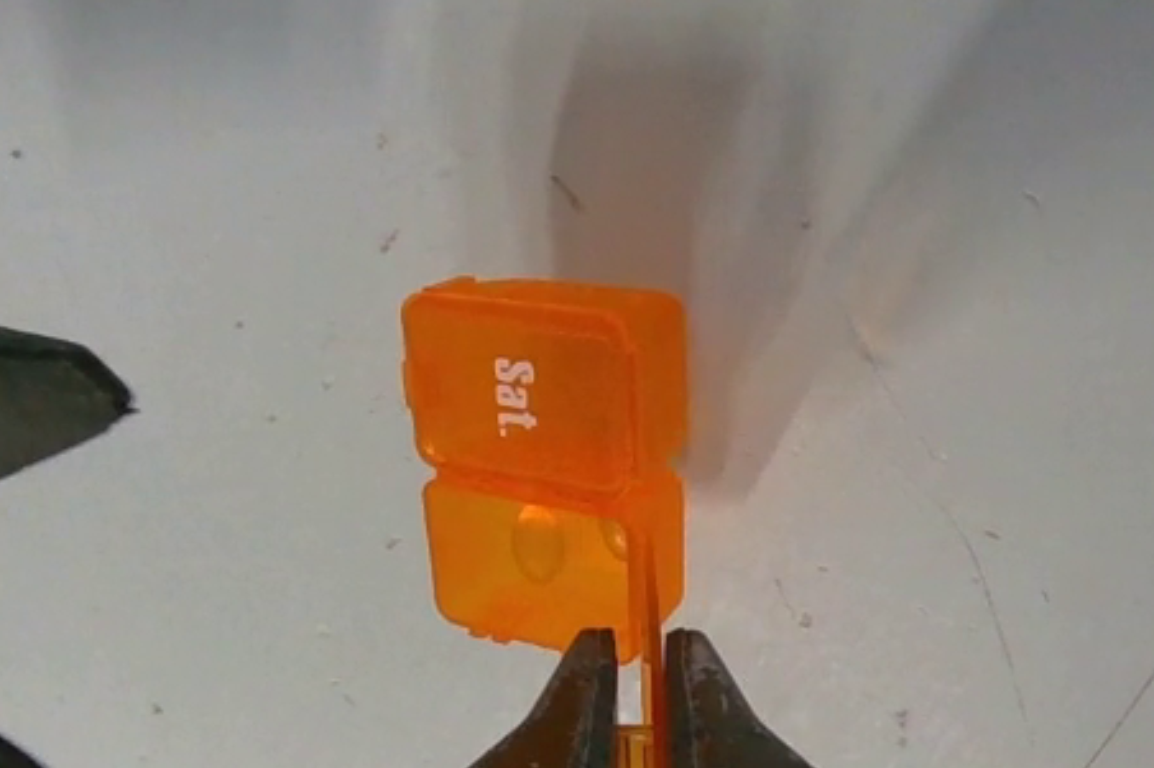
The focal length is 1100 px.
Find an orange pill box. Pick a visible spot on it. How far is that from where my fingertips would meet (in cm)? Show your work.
Where the fingertips would meet: at (646, 649), depth ~ 14.9 cm
Orange pill box: at (547, 363), depth ~ 15.7 cm
Forward = object depth - fingertip depth = 15.7 - 14.9 = 0.8 cm
Right of the fingertips ~ -1.4 cm
Down from the fingertips ~ -4.0 cm
Straight-line distance = sqrt(forward**2 + right**2 + down**2) = sqrt(0.8**2 + (-1.4)**2 + (-4.0)**2) = 4.3 cm
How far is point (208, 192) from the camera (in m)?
0.21
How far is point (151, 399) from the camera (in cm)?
23.5
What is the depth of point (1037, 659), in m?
0.18
